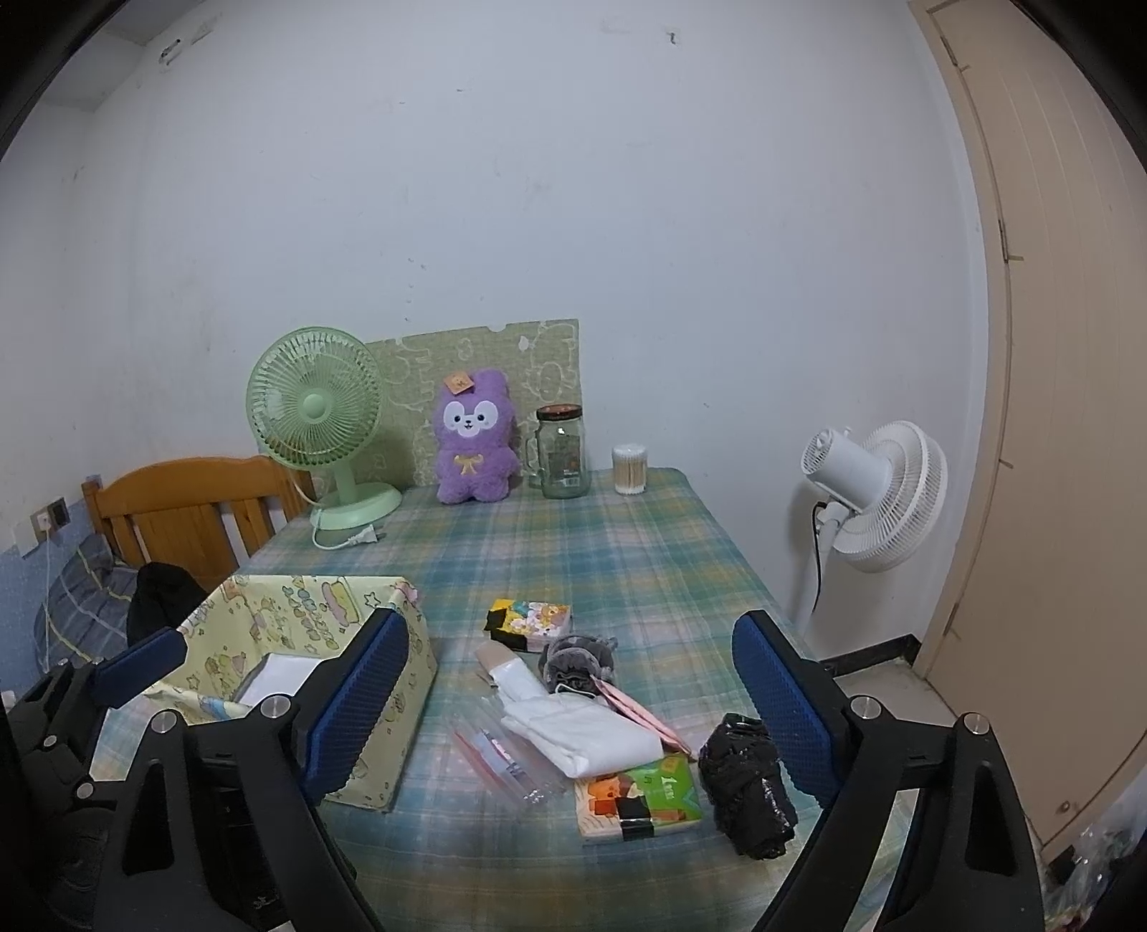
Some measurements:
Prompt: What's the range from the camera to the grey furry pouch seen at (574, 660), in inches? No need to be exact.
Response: 12 inches

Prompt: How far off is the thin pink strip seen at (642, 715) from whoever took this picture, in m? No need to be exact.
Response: 0.27 metres

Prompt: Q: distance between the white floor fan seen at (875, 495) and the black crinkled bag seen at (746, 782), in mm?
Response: 649 millimetres

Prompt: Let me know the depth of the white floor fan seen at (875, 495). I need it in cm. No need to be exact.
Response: 65 centimetres

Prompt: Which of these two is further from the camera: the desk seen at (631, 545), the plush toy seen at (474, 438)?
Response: The plush toy

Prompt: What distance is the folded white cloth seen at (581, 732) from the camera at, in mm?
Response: 242 millimetres

